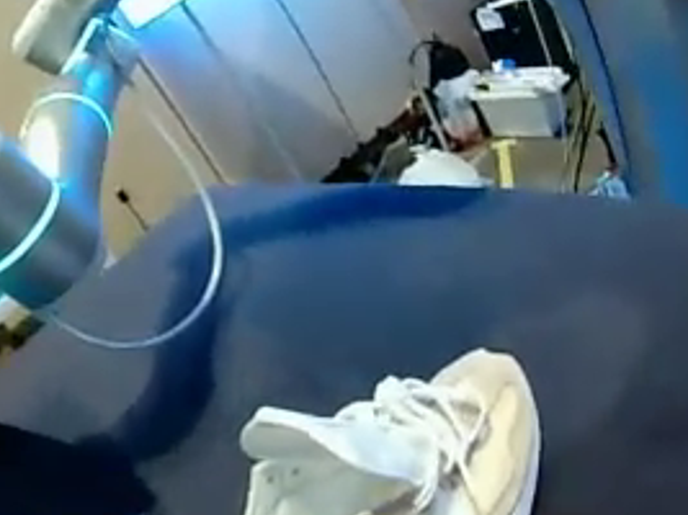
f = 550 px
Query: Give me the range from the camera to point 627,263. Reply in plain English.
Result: Looking through the camera, point 627,263 is about 17.6 in away.
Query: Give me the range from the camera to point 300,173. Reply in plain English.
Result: Looking through the camera, point 300,173 is about 104.6 in away.
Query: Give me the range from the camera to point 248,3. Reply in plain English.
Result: Looking through the camera, point 248,3 is about 92.7 in away.
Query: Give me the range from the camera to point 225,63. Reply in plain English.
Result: Looking through the camera, point 225,63 is about 90.3 in away.
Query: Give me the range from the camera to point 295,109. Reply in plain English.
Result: Looking through the camera, point 295,109 is about 101.9 in away.
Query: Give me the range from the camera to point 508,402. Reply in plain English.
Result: Looking through the camera, point 508,402 is about 12.4 in away.
